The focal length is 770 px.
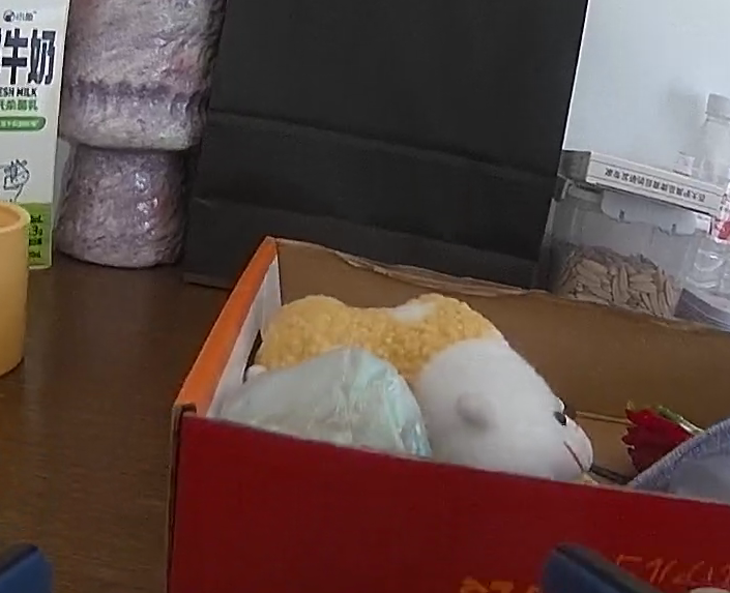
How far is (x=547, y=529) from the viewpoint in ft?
0.69

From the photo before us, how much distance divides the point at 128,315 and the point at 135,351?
0.07m

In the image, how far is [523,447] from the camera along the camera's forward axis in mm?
247

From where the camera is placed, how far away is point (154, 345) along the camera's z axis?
43.6 centimetres

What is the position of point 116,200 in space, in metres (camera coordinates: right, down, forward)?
(-0.186, -0.075, 0.560)

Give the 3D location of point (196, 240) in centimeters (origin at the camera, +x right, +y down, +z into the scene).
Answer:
(-12.5, -4.2, 56.5)

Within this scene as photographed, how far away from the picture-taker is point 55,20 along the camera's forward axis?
1.586 feet

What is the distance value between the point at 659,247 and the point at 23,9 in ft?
1.61

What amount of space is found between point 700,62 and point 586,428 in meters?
0.40

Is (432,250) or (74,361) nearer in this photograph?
(74,361)

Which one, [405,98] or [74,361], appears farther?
[405,98]

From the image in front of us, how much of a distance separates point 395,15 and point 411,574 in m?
0.42

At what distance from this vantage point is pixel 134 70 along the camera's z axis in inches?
20.38

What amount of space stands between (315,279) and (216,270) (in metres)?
0.17

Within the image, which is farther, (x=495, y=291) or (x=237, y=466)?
(x=495, y=291)

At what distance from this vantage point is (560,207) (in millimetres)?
567

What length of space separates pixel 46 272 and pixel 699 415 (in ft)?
1.50

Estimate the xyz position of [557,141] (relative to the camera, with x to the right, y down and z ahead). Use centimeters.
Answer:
(13.9, -11.2, 53.7)

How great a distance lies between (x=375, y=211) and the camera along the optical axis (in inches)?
21.97

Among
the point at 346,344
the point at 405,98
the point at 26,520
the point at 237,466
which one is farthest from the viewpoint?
the point at 405,98

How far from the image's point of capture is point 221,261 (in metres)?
0.57

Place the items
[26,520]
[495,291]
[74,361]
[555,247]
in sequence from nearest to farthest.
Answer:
1. [26,520]
2. [74,361]
3. [495,291]
4. [555,247]

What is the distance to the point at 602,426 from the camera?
43.6 cm
